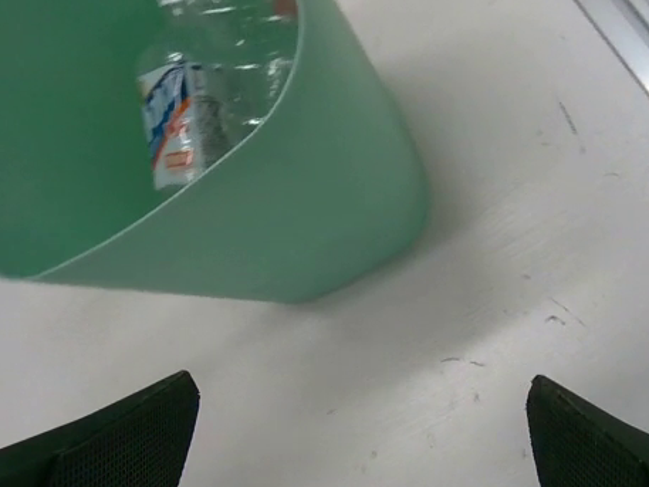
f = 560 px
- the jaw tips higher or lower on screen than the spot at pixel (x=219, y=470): higher
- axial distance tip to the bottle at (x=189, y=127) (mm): 229
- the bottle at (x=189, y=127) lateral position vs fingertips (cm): 12 to the left
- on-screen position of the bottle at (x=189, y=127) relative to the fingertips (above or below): above
